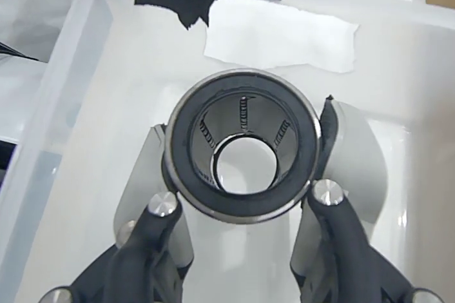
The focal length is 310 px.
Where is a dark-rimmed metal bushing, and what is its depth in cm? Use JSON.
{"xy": [299, 149], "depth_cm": 10.5}
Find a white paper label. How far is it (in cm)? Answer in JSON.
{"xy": [278, 44], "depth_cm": 15.5}
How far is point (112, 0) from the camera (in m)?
0.13
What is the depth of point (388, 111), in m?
0.20
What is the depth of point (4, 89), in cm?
44.7
